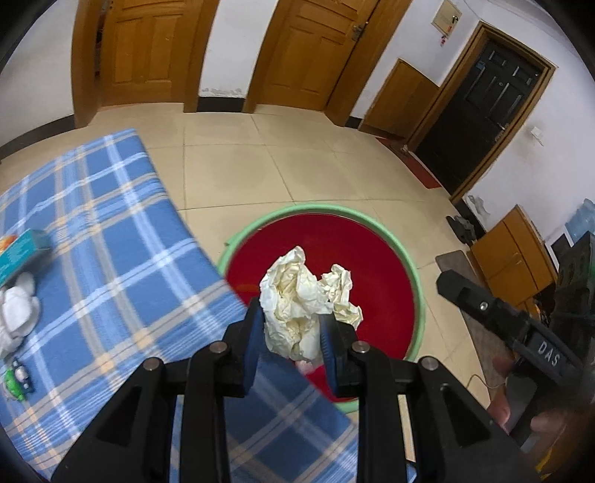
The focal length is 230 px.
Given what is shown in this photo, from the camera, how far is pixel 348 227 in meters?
0.306

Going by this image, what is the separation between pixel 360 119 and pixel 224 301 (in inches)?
90.74

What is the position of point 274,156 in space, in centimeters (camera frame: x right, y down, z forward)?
(-12.2, -52.1, 126.7)

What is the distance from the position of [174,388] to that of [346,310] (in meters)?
0.100

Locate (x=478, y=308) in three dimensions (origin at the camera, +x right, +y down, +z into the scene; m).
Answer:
(0.107, 0.037, 0.098)

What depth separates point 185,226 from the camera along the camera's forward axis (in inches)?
7.43

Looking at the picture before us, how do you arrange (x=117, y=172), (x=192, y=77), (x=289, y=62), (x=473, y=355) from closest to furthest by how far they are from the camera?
(x=117, y=172)
(x=473, y=355)
(x=192, y=77)
(x=289, y=62)

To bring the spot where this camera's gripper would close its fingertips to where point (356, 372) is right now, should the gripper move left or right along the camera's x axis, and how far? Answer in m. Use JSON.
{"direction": "right", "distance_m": 0.021}

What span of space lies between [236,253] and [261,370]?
5.15 inches

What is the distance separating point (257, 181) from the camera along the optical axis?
43.24 inches

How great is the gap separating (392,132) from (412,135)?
25.6cm

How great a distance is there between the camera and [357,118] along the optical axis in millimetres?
1926

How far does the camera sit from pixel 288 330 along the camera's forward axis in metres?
0.115

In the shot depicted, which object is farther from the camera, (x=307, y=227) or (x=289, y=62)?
(x=289, y=62)

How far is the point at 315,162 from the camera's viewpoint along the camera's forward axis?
1.378 meters

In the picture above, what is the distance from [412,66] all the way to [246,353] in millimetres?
2444

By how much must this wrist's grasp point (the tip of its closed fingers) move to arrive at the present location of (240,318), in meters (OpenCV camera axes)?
(-0.040, 0.019, 0.028)

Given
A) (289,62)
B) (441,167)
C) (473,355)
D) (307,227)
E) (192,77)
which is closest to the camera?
(307,227)

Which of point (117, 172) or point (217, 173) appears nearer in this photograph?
point (117, 172)

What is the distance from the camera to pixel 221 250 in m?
0.818

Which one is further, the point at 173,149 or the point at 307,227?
the point at 173,149

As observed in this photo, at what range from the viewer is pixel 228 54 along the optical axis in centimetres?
105.5

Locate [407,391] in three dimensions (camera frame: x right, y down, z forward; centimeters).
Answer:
(4.1, 5.3, 6.3)

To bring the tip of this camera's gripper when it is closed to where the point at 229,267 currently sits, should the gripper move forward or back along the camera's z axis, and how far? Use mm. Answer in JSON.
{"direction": "forward", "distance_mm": 94}

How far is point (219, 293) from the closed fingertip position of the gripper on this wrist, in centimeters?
6.6

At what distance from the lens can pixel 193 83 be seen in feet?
3.763

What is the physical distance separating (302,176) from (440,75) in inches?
81.92
